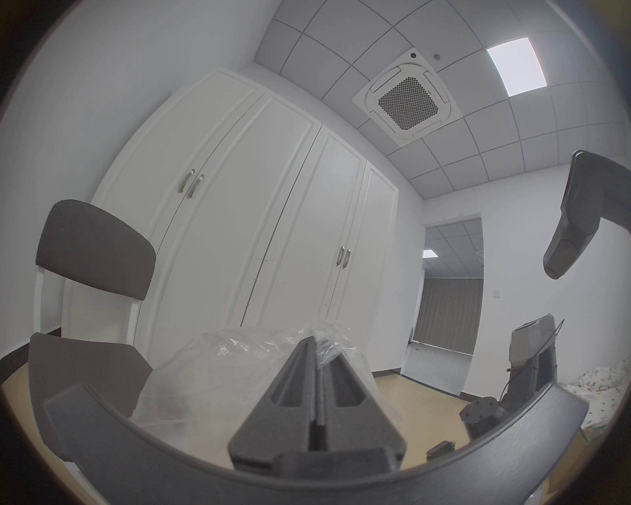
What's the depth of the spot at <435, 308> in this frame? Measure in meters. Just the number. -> 5.393
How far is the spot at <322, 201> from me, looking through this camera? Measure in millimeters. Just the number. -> 868
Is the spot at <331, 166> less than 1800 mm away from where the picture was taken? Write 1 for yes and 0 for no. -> 1
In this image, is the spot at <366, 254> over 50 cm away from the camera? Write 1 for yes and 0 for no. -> 1
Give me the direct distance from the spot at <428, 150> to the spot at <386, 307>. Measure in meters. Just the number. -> 2.128
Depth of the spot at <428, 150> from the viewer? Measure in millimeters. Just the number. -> 1793
